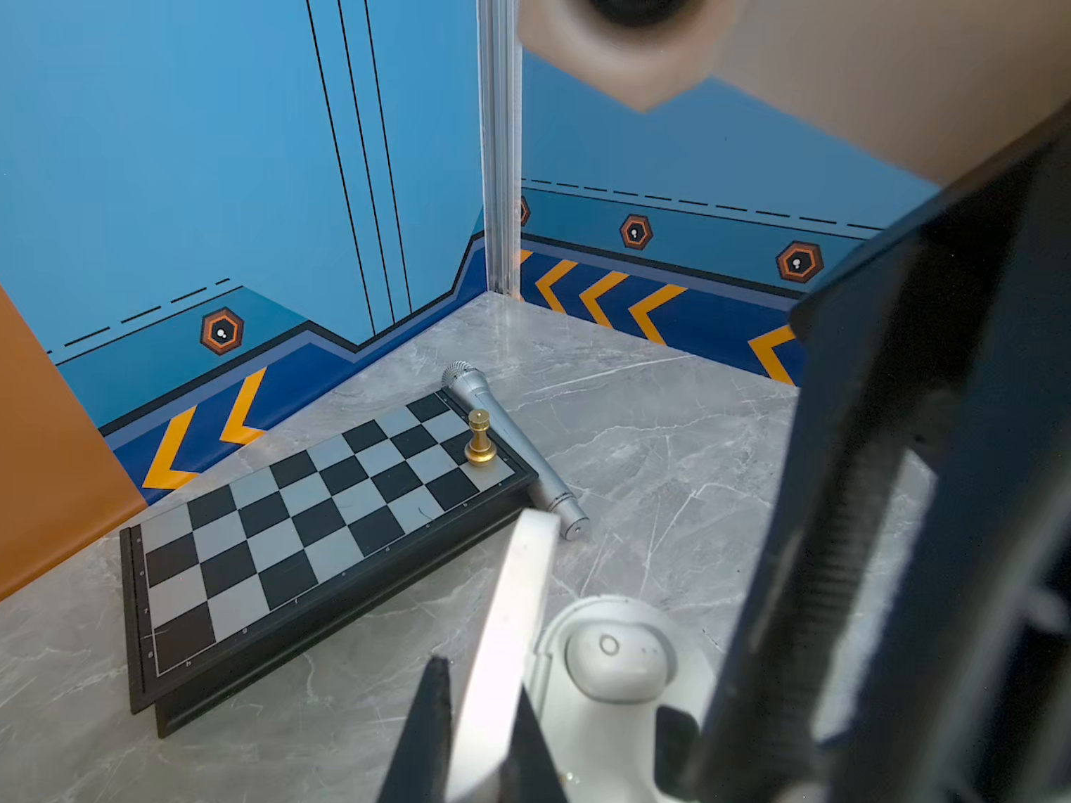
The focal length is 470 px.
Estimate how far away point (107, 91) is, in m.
0.364
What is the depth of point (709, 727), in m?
0.057
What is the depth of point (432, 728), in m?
0.074
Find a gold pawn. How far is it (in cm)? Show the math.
Location: (481, 449)
Opposite edges: (481, 409), (481, 463)
Size in pixels = 463 - 409 = 54 px
Actual size: about 4.9 cm
Distance = focal length * actual size / size in pixels = 470 * 4.9 / 54 = 42.6 cm
